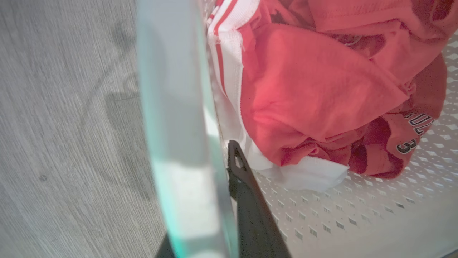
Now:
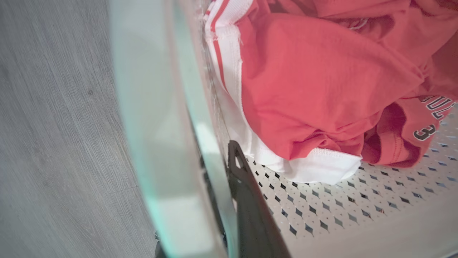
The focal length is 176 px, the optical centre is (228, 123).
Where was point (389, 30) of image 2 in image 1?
moved
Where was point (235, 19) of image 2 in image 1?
moved
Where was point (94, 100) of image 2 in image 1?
[50, 188]
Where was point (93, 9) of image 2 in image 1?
[41, 55]
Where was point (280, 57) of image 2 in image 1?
moved
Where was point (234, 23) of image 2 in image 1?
moved
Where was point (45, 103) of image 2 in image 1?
out of view
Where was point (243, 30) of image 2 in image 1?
moved
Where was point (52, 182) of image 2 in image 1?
out of view
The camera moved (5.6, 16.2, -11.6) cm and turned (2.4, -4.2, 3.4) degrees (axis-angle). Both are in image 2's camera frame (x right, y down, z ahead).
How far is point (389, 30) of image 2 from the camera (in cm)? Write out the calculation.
In image 1: it moved, so can't triangulate
Depth ≈ 11.4 cm
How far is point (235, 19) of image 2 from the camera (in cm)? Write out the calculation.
In image 1: it moved, so can't triangulate
Depth ≈ 10.4 cm
